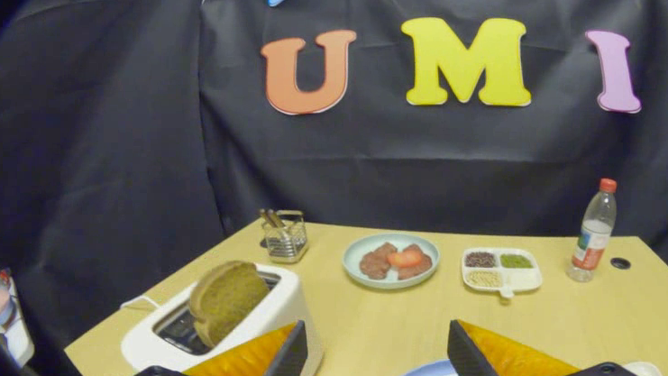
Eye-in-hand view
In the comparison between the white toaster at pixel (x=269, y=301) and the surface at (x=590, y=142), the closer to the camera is the white toaster at pixel (x=269, y=301).
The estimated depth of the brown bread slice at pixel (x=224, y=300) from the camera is 8 inches.
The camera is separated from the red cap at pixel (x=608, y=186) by 13 inches.
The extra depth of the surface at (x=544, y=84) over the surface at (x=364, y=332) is 8 inches.
